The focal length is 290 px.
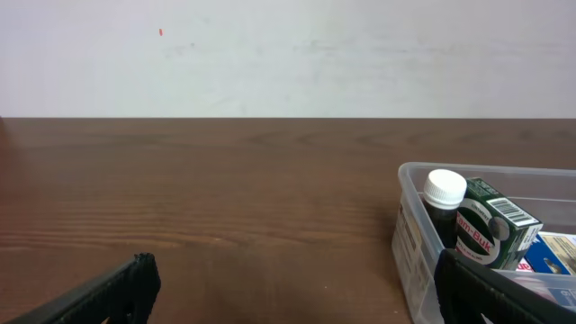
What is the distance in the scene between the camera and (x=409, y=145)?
0.526m

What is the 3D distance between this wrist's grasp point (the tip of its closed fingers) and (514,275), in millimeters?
165

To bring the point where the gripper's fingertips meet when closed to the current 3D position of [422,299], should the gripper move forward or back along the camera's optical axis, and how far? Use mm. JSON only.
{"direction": "forward", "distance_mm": 127}

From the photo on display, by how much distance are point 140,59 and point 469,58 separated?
0.633 m

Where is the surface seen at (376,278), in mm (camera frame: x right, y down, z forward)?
(85, 114, 287)

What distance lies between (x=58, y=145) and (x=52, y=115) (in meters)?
0.144

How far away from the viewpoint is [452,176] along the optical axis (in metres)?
0.235

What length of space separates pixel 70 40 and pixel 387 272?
64.1 cm

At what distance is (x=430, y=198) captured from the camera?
0.770 ft

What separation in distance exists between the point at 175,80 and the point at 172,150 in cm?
16.1

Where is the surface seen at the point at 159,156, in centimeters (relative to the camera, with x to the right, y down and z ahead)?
(-21.4, -1.1, 47.8)

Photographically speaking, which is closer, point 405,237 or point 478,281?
point 478,281

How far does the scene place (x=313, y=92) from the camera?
592mm

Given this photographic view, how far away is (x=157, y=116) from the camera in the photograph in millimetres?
607

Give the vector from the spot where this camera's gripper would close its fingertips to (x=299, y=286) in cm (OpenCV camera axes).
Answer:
(1.0, 8.4, 18.3)

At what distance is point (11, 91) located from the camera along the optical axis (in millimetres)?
568

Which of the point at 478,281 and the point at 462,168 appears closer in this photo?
the point at 478,281

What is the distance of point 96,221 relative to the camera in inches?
13.59

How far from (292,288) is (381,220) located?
146mm

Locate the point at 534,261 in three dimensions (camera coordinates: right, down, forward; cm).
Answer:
(22.5, 9.1, 26.7)

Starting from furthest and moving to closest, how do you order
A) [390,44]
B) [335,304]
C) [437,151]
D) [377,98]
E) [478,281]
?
[377,98]
[390,44]
[437,151]
[335,304]
[478,281]

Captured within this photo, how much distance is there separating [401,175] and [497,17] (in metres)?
0.473

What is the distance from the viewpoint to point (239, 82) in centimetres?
57.6

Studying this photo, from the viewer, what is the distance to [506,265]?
0.736 ft

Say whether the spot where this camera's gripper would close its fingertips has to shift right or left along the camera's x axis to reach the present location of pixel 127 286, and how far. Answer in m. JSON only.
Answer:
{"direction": "left", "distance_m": 0.043}

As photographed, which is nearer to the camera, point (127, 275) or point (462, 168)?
point (127, 275)

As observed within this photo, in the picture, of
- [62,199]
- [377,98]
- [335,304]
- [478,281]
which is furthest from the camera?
[377,98]
